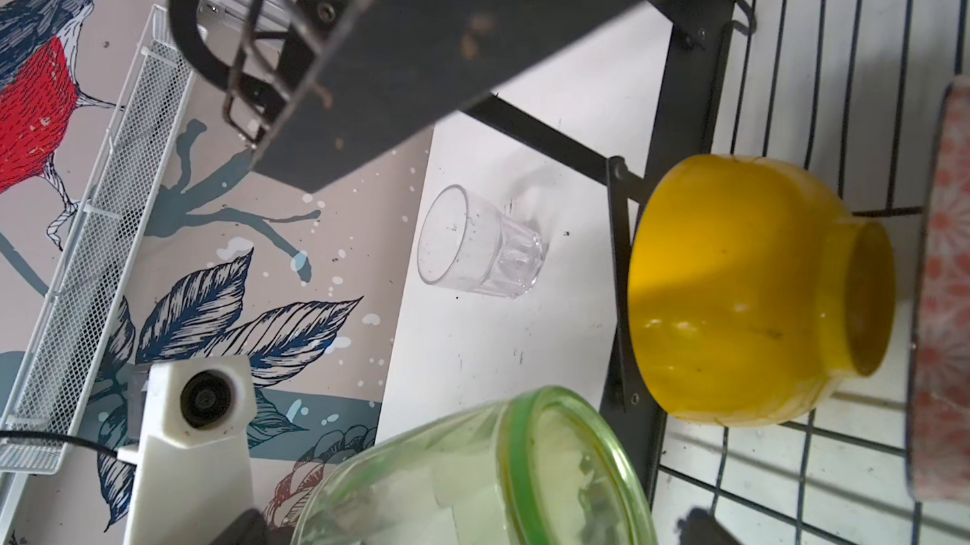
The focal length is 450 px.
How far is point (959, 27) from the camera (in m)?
0.192
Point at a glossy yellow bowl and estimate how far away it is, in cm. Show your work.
Pixel: (759, 278)
Opposite edges: (754, 424), (768, 159)
Apparent span = √((768 − 754)² + (424 − 159)²) = 265 px
Physical span ≈ 9.3 cm
Distance from the camera = focal length × physical span / apparent span = 450 × 9.3 / 265 = 15.8 cm
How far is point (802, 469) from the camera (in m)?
0.190
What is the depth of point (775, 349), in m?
0.149
